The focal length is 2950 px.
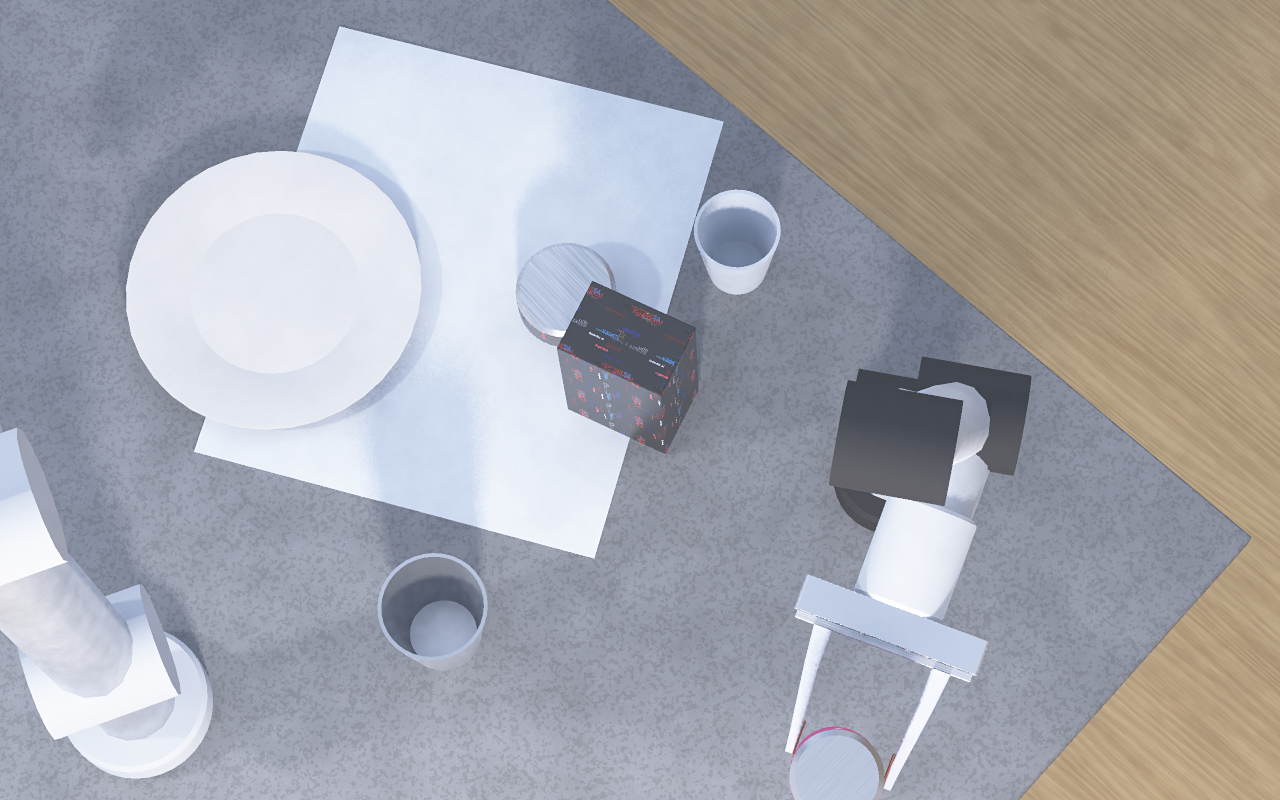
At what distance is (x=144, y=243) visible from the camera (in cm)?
253.7

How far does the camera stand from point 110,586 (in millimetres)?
2461

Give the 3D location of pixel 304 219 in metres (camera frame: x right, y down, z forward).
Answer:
(-0.290, -0.156, 2.551)

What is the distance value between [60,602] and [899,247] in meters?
0.850

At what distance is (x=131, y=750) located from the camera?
2382 mm

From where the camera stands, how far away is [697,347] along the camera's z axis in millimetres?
2509

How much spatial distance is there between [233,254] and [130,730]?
17.23 inches

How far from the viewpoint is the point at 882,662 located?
2420 mm

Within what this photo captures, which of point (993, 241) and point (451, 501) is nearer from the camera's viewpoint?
point (451, 501)

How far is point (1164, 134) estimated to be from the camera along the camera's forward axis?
3561 mm

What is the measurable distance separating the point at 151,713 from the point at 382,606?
0.660 ft

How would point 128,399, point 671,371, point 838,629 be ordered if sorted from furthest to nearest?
point 128,399, point 671,371, point 838,629

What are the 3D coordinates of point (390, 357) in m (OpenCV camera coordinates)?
(-0.212, -0.036, 2.498)

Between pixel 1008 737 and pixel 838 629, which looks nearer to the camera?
pixel 838 629

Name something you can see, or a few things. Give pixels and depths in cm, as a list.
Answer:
- plate (273, 290): 253.2 cm
- box (629, 367): 233.5 cm

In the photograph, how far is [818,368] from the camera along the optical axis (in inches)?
98.42

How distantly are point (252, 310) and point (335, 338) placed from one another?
0.252ft

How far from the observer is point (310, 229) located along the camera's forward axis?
254.8cm
